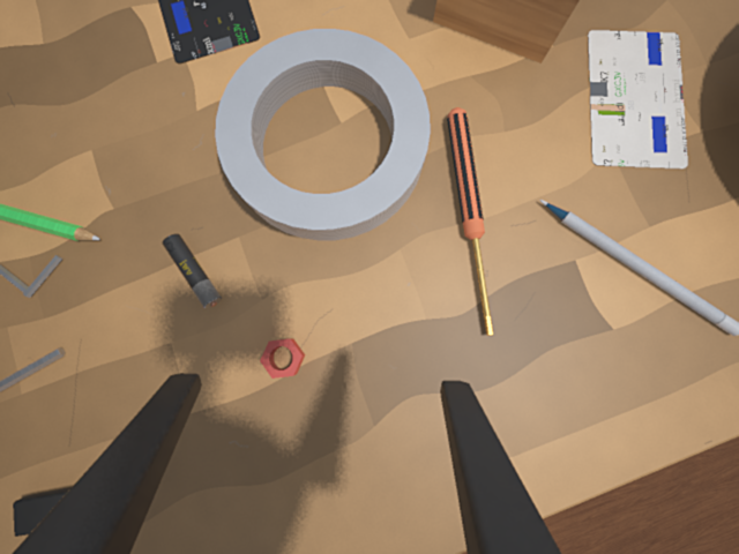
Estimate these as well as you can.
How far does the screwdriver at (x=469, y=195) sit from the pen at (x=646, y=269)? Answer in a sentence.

The real-world distance between the pen at (x=646, y=269) and the screwdriver at (x=469, y=195) is approximately 10.3 cm.

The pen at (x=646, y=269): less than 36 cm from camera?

yep

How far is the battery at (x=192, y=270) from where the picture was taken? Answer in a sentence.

In camera coordinates, the battery at (x=192, y=270) has a depth of 22.0 cm.

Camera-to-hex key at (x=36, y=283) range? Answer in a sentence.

The camera sees the hex key at (x=36, y=283) at a depth of 22.7 cm.

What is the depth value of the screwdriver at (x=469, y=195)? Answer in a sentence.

The camera sees the screwdriver at (x=469, y=195) at a depth of 22.3 cm.

